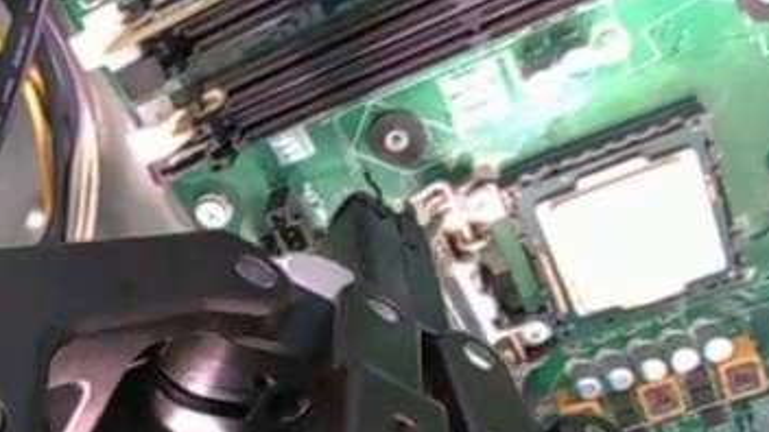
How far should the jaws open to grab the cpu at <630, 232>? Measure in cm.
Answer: 3.5 cm
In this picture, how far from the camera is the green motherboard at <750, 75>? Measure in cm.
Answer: 16.9 cm
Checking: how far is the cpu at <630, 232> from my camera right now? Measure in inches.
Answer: 7.2 in
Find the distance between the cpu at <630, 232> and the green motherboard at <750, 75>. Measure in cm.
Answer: 3.8 cm
